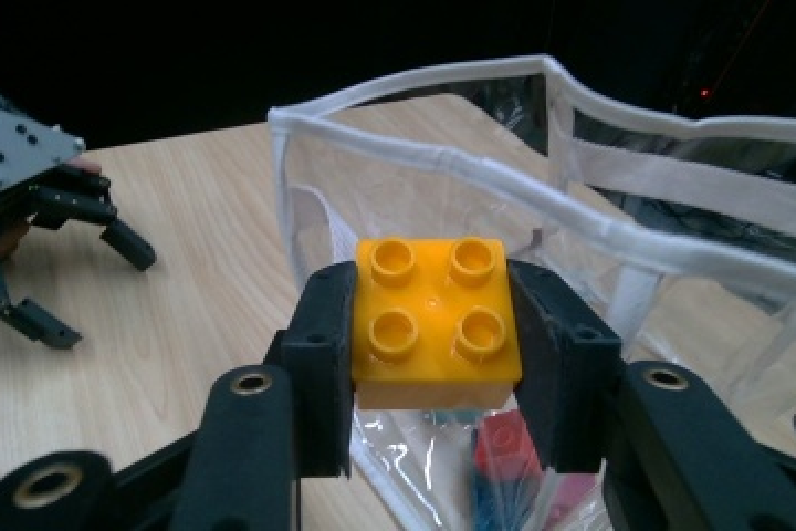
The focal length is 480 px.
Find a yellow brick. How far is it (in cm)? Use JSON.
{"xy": [436, 321], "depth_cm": 9.5}
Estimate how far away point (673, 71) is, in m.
1.668
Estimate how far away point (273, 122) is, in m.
0.231
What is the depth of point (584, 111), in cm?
25.7
